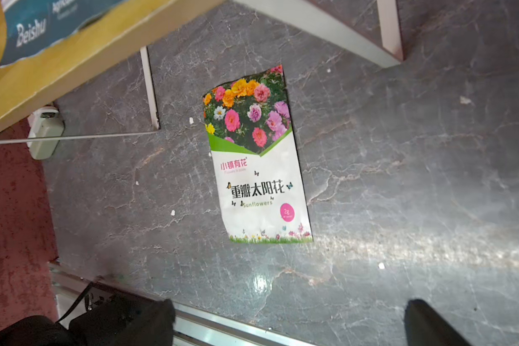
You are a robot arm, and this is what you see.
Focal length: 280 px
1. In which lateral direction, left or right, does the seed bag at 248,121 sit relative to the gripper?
From what I can see, left.
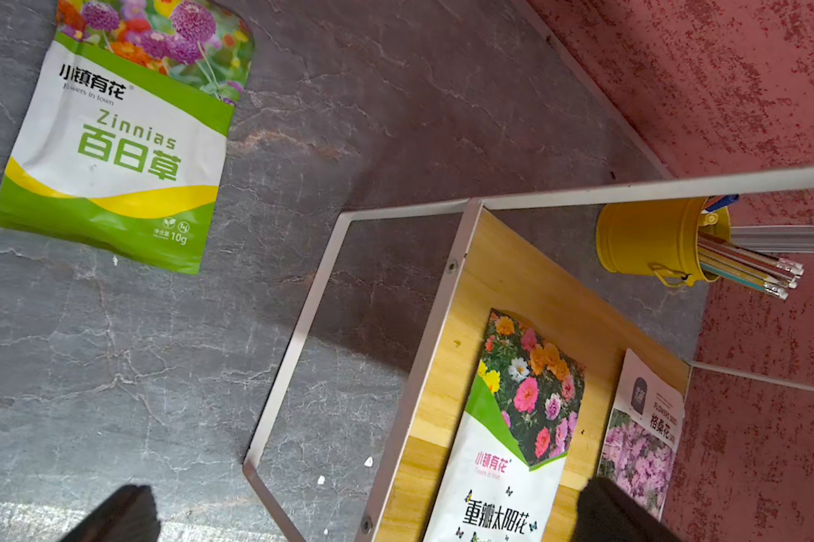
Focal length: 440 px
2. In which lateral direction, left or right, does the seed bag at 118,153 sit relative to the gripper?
From what I can see, left.
